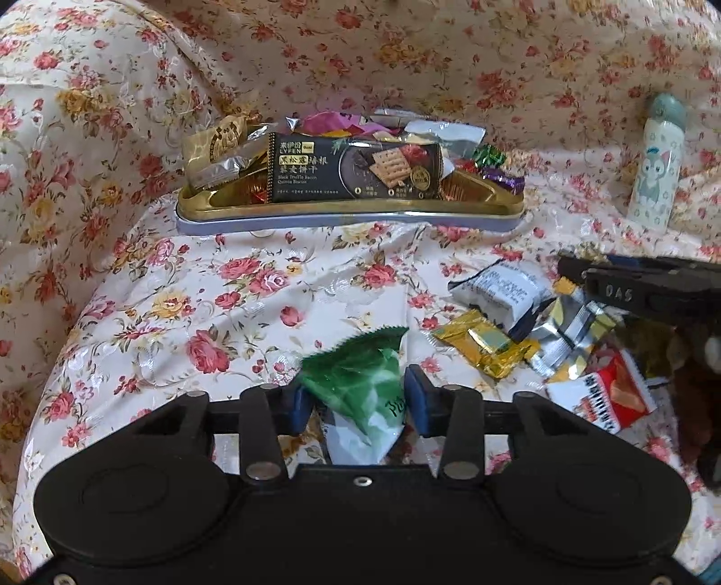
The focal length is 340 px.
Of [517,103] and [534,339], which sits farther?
[517,103]

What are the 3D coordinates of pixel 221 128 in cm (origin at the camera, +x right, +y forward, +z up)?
(-13.7, 27.5, 15.8)

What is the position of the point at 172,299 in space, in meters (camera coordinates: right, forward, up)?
(-0.130, 0.203, -0.004)

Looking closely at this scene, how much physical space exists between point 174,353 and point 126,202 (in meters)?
0.189

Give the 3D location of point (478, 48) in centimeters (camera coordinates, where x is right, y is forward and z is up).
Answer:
(12.4, 27.8, 26.5)

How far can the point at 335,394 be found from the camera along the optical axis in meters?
0.127

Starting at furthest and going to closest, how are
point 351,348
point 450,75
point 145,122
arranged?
point 450,75 → point 145,122 → point 351,348

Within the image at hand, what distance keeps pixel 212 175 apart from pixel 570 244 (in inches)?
12.61

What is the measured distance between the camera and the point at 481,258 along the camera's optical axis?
0.245 meters

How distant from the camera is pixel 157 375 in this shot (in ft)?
0.524

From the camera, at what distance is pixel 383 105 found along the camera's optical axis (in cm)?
36.8

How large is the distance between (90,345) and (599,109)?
0.586 m

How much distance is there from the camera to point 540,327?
0.600 feet

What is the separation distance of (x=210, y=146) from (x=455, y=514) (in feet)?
1.049

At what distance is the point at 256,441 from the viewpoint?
0.227 feet

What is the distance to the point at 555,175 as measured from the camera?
392 mm

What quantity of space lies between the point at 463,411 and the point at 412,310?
0.412 feet

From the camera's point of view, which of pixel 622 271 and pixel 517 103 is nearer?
pixel 622 271

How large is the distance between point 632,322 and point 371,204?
215 mm

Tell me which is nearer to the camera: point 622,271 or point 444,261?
point 622,271

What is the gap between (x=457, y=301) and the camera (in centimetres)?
21.7

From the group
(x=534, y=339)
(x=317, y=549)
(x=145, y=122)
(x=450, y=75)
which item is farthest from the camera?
(x=450, y=75)

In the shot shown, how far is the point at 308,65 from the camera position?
0.322 meters
